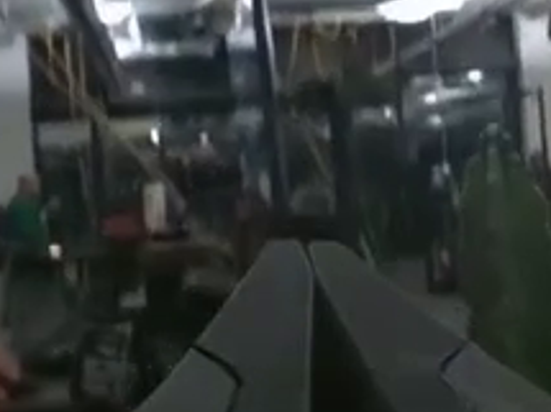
how far away is the point at column 257, row 405 from the camera in this shot
Answer: The depth is 0.07 m.
How far is the point at column 511, row 208 from where the picture was taken?
Answer: 0.62 m or so.
distance from camera to the point at column 62, row 39?
Answer: It's roughly 4.57 m from the lens.
In this picture, how far from the camera is the point at column 62, row 106?
Answer: It's 4.54 m away.
I need to know if the point at column 244, row 308 is closer than 0.13 m to the camera.
Answer: yep
